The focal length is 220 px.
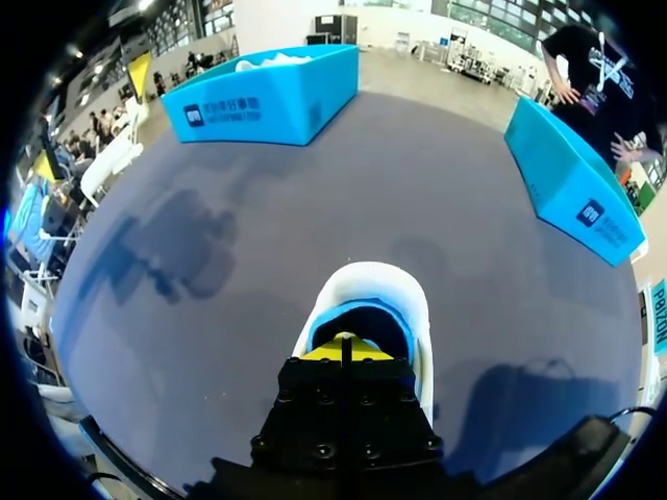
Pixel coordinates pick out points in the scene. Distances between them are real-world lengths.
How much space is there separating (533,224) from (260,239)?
15.71 inches

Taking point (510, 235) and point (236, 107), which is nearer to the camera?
point (510, 235)

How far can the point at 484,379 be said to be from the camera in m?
0.159

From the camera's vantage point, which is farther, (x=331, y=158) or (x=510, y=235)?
(x=331, y=158)

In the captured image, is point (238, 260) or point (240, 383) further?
point (238, 260)

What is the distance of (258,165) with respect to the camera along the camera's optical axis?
0.296 metres

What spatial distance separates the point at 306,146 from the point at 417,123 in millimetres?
238

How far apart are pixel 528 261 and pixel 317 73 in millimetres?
409

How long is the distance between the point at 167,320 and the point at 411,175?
0.365 metres

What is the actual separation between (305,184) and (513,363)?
329 millimetres

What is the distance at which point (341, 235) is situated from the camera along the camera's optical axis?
0.234 meters

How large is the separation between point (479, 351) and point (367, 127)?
0.390m

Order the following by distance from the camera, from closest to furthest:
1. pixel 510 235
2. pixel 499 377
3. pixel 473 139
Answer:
1. pixel 499 377
2. pixel 510 235
3. pixel 473 139

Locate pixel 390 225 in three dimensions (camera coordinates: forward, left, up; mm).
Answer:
(243, -47, 34)

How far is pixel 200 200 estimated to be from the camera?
263mm

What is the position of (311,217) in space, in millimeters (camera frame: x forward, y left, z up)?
(246, 42, 44)

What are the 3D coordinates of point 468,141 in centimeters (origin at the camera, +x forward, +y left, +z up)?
(36.0, -24.9, 23.9)

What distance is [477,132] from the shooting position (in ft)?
1.278

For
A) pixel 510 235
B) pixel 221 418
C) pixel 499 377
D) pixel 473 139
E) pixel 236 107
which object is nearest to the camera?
pixel 221 418

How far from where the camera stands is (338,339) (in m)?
0.102

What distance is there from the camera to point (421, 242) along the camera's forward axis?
23.3cm

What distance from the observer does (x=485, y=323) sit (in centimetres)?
18.8

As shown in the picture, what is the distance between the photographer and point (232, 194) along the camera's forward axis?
0.266 metres
